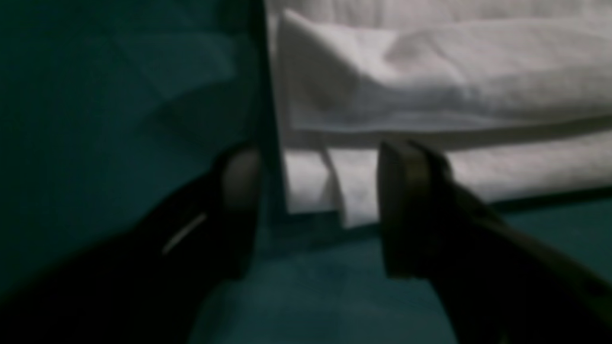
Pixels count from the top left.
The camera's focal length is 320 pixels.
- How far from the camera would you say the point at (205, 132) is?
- About 14.9 centimetres.
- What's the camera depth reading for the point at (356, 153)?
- About 14.3 centimetres.
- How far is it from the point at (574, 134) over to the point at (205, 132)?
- About 18.3 centimetres.
